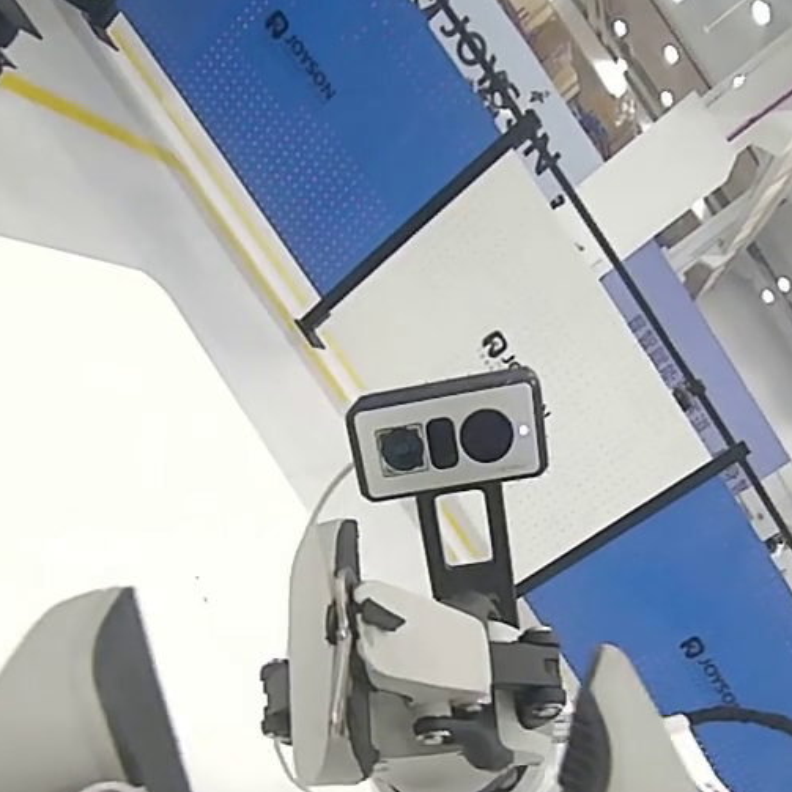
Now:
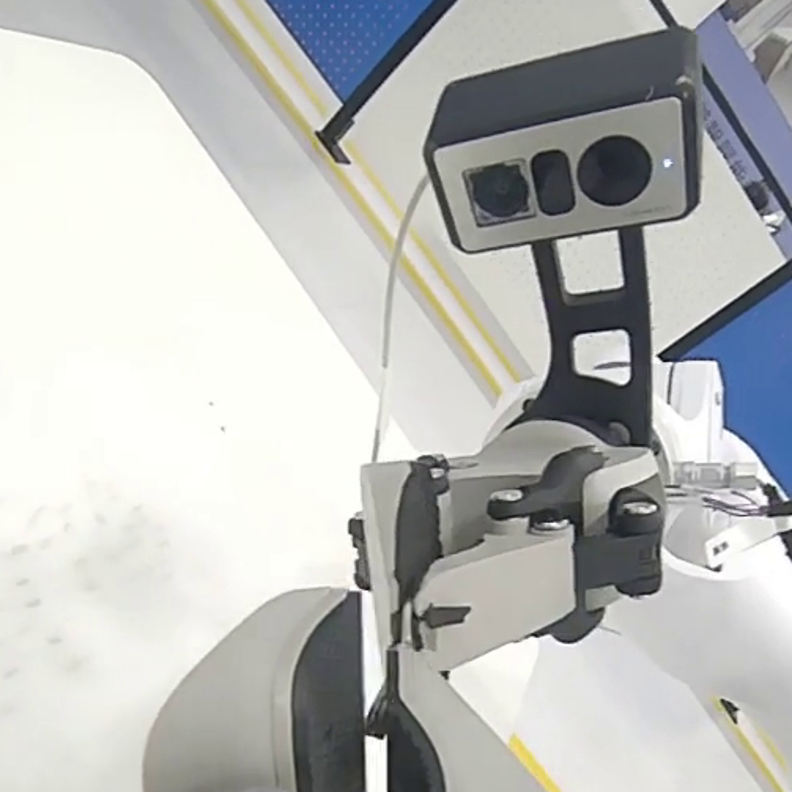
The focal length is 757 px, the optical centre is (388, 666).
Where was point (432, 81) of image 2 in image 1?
[402, 286]
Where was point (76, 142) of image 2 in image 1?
[93, 349]
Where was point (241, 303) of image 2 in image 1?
[225, 488]
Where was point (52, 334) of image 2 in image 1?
[59, 516]
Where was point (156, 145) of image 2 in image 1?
[161, 352]
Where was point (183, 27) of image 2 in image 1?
[183, 223]
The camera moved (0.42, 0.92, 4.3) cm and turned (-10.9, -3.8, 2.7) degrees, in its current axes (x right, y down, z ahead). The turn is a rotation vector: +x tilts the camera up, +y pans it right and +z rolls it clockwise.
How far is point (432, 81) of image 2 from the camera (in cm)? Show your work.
In image 1: (402, 286)
Lens distortion: too large to triangulate
Depth by eye ~ 253.3 cm
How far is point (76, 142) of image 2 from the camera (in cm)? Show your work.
In image 1: (93, 349)
Lens distortion: too large to triangulate
Depth by eye ~ 46.2 cm
